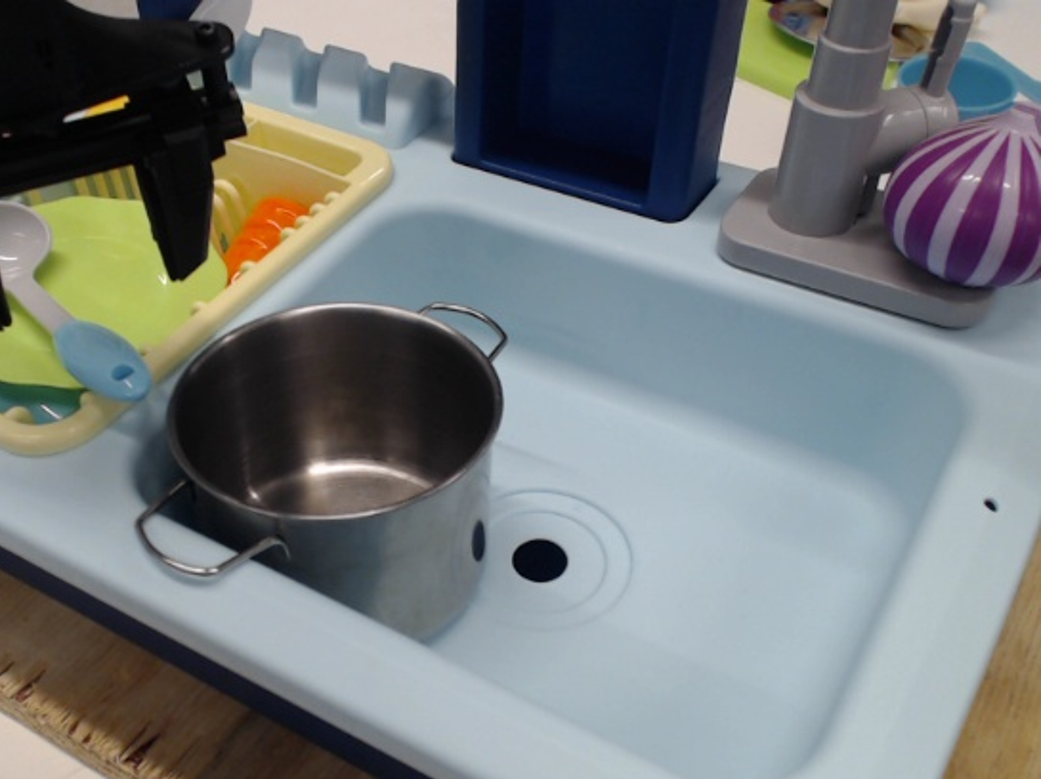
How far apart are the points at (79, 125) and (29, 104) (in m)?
0.026
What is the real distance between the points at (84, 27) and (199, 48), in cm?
2.9
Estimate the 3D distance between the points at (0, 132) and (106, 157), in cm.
3.1
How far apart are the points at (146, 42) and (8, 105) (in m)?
0.038
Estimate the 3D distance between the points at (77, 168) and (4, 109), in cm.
3.1
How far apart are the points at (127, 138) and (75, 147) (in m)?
0.013
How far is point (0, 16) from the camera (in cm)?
24.5
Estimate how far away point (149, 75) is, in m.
0.274
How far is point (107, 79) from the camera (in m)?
0.273
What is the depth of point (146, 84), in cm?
27.6
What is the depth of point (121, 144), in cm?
29.1
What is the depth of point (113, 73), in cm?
27.4
